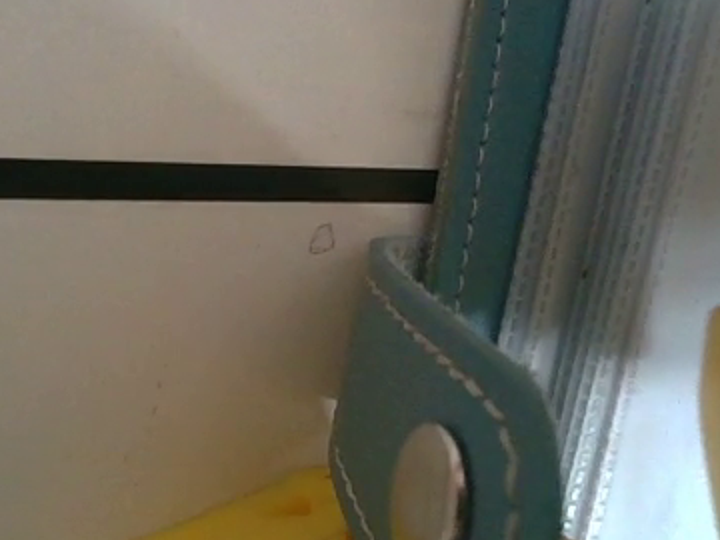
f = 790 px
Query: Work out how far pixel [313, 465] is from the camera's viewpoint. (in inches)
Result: 3.7
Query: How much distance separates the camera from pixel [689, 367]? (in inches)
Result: 4.0
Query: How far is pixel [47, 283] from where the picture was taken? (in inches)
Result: 3.1
